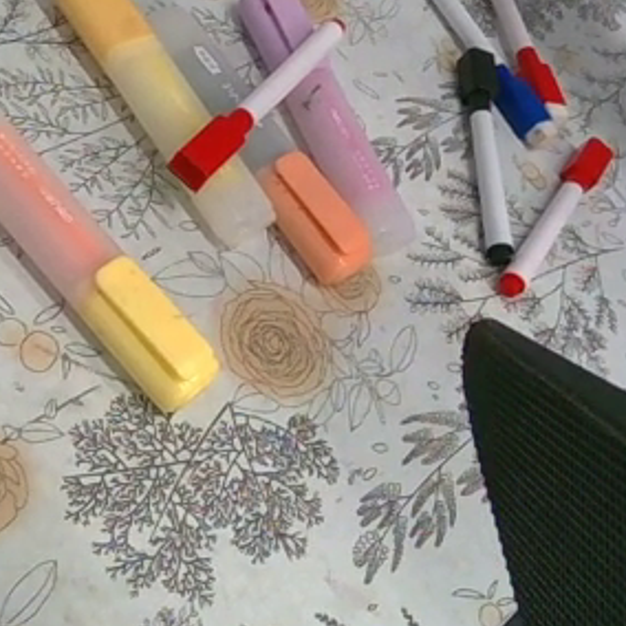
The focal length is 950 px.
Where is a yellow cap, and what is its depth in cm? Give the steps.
Location: (131, 311)
Edges: (95, 276), (199, 393)
Size in pixels = sqrt((199 - 95)^2 + (393 - 276)^2) = 157 px
Actual size: about 4.4 cm
Distance from the camera = focal length * actual size / size in pixels = 950 * 4.4 / 157 = 26.6 cm
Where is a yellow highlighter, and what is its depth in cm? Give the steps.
Location: (91, 272)
Edges: (38, 272), (95, 223)
Size in pixels = sqrt((95 - 38)^2 + (272 - 223)^2) = 75 px
Actual size: about 2.2 cm
Distance from the camera = focal length * actual size / size in pixels = 950 * 2.2 / 75 = 27.9 cm
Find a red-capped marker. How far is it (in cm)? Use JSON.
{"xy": [591, 162], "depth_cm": 40.2}
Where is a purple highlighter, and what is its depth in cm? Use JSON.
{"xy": [272, 14], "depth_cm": 36.5}
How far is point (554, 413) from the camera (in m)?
0.11
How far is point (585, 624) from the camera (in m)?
0.10
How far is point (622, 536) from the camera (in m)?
0.09
